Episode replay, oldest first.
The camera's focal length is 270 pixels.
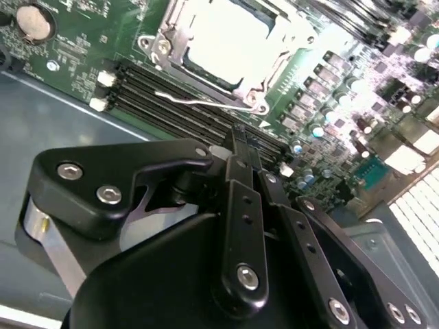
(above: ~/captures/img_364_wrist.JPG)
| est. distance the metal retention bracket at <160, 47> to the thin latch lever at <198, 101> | 1.8 inches |
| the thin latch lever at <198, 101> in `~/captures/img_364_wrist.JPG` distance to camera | 7.9 inches |
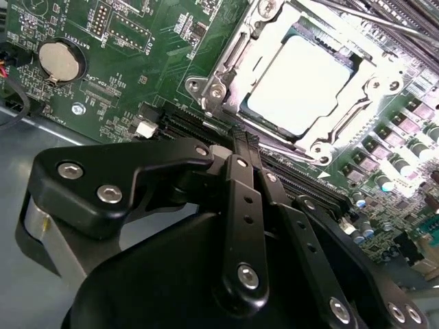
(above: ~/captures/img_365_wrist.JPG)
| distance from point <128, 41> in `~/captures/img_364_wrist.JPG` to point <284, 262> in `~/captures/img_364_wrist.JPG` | 6.6 inches |
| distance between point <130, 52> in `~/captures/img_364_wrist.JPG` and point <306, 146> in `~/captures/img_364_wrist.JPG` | 5.8 inches |
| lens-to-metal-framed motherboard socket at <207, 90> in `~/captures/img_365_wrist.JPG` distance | 5.8 inches |
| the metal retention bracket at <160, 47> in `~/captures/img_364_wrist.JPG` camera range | 7.0 inches |
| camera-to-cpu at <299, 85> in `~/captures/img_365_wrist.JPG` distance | 5.5 inches |
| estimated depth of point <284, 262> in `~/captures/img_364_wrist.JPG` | 3.2 inches |
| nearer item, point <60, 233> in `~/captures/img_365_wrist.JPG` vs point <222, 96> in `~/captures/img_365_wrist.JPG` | point <60, 233> in `~/captures/img_365_wrist.JPG` |
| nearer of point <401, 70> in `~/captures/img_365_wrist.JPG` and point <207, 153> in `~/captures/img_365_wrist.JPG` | point <207, 153> in `~/captures/img_365_wrist.JPG` |
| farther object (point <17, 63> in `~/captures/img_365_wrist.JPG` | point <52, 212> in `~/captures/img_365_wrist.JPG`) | point <17, 63> in `~/captures/img_365_wrist.JPG` |
